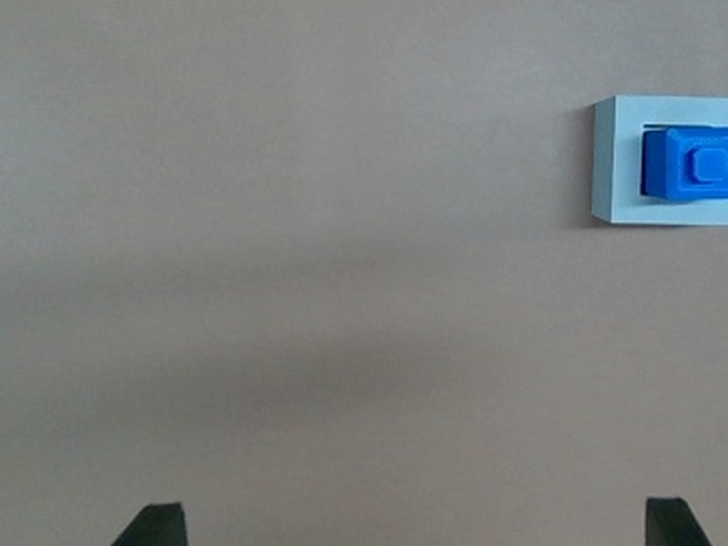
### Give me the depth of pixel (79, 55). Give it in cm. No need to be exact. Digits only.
64

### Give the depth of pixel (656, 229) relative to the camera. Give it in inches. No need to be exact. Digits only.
24

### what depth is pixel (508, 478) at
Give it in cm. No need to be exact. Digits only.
64

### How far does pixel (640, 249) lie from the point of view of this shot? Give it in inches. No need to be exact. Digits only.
24

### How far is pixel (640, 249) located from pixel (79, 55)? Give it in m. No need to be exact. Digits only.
0.47

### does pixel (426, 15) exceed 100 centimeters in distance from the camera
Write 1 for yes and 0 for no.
0

